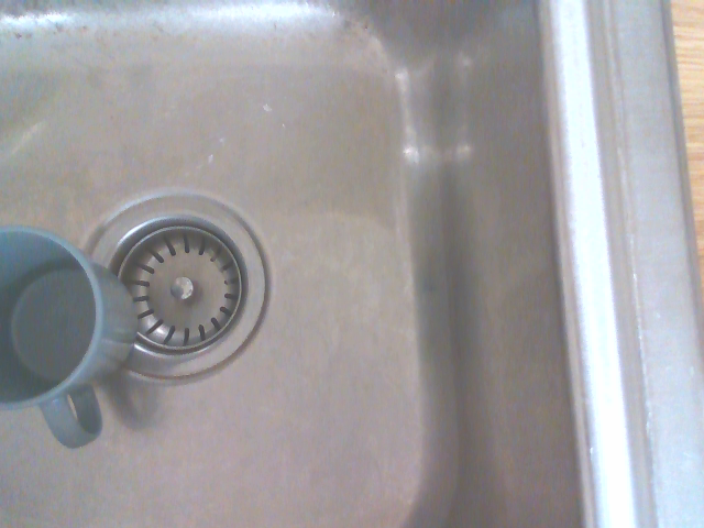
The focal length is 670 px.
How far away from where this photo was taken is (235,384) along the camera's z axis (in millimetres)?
304

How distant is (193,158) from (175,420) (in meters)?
0.120

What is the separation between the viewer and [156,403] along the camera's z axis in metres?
0.300

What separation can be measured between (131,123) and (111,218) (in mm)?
46

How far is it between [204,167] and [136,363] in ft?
0.312

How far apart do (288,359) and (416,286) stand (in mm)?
69

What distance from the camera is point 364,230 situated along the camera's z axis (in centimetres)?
31.7

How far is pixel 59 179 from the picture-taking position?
31.1 centimetres

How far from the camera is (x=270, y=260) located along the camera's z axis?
0.311 meters

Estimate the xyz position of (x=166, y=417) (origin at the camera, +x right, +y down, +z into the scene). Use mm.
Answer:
(-84, 72, 300)

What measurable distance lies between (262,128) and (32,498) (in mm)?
195

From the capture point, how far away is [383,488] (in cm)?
30.3

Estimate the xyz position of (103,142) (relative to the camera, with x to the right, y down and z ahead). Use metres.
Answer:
(-0.116, -0.054, 0.314)

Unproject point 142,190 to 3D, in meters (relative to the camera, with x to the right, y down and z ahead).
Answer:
(-0.098, -0.031, 0.312)

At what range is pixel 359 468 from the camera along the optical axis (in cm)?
30.3

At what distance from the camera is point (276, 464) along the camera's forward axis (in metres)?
0.301

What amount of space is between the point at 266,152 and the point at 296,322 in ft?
0.270

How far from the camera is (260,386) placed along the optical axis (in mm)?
304
